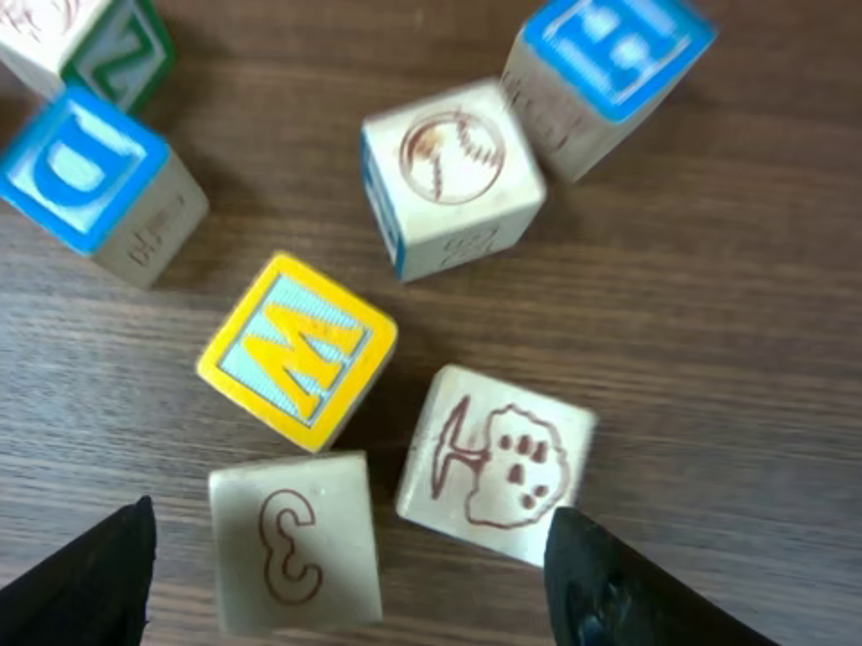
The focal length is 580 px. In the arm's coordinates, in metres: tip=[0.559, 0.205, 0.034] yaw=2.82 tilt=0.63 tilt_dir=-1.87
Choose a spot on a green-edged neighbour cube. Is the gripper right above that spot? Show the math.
Green-edged neighbour cube: pixel (94, 43)
Going straight down, the gripper lands at: (350, 523)
Offset right in the image: about -0.062 m
Offset up in the image: about 0.107 m
Image right, in the arm's axes = (cos(yaw), sin(yaw)) = (cos(2.82), sin(2.82)) = (-0.949, 0.316)
Image up, in the arm's axes = (-sin(yaw), cos(yaw)) = (-0.316, -0.949)
Move = offset right * image right + offset up * image up = -0.062 * (-0.949, 0.316) + 0.107 * (-0.316, -0.949) = (0.025, -0.121) m
New position = tip + move = (0.559, 0.205) + (0.025, -0.121) = (0.584, 0.084) m
Length of the move = sqrt(0.025^2 + (-0.121)^2) = 0.124 m
Lined up (within 0.02 m)? 0.124 >= 0.02, so no
